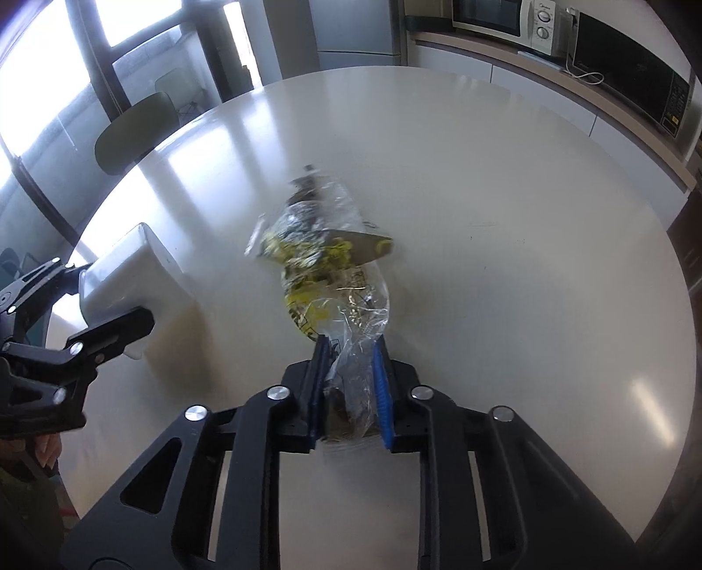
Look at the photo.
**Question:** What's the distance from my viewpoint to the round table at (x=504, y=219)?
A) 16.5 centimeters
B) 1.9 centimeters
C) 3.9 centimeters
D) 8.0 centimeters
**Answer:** A) 16.5 centimeters

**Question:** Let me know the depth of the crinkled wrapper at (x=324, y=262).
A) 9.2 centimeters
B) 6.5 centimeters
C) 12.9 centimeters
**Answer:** C) 12.9 centimeters

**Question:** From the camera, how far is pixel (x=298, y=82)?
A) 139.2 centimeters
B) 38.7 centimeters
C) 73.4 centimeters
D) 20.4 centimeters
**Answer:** B) 38.7 centimeters

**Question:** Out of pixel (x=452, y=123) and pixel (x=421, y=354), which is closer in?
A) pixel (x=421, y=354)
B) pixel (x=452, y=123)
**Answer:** A) pixel (x=421, y=354)

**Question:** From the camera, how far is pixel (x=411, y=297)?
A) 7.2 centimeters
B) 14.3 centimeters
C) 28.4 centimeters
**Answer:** B) 14.3 centimeters

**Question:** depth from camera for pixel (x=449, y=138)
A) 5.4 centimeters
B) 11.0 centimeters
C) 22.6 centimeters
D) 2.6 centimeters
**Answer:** C) 22.6 centimeters

